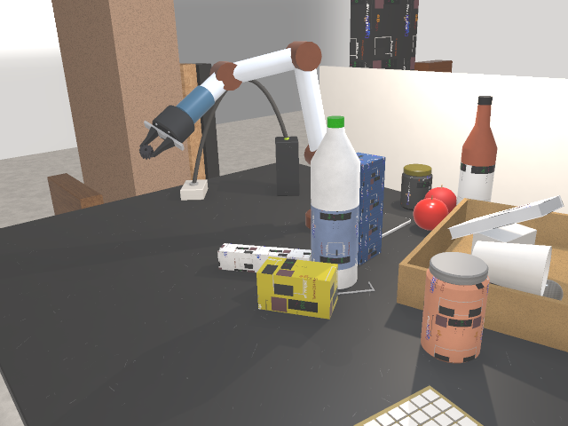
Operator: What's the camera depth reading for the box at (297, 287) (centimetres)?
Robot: 81.7 cm
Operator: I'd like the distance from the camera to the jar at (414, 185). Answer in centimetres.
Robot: 125.7 cm
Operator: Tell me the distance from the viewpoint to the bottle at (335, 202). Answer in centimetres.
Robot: 85.4 cm
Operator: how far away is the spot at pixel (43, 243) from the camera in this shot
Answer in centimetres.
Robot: 115.1 cm
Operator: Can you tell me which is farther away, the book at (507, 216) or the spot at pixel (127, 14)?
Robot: the spot at pixel (127, 14)
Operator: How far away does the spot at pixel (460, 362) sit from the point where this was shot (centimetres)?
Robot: 69.8 cm
